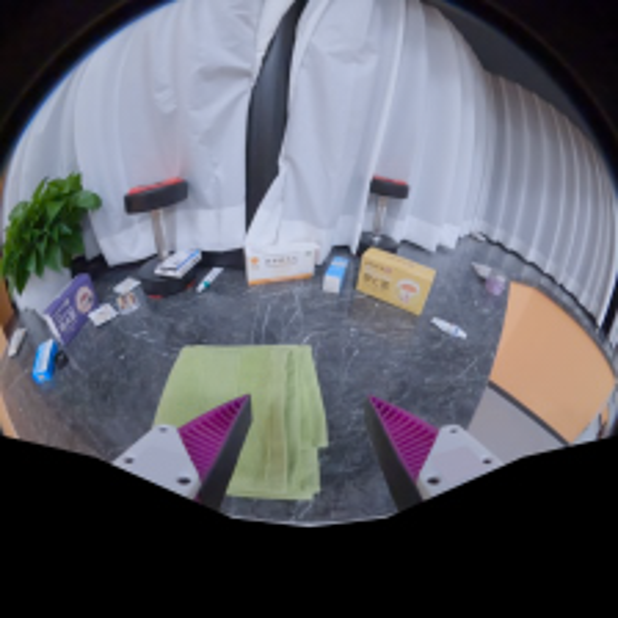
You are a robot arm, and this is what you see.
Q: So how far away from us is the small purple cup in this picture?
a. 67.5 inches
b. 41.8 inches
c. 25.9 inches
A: c. 25.9 inches
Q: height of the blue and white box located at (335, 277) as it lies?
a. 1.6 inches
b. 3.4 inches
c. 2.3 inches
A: a. 1.6 inches
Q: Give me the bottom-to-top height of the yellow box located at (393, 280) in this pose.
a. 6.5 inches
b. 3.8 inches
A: b. 3.8 inches
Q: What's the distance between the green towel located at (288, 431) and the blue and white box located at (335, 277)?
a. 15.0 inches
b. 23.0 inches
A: a. 15.0 inches
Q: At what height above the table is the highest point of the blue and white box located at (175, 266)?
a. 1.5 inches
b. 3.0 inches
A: b. 3.0 inches
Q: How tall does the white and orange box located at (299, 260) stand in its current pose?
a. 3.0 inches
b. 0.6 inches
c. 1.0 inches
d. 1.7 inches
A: a. 3.0 inches
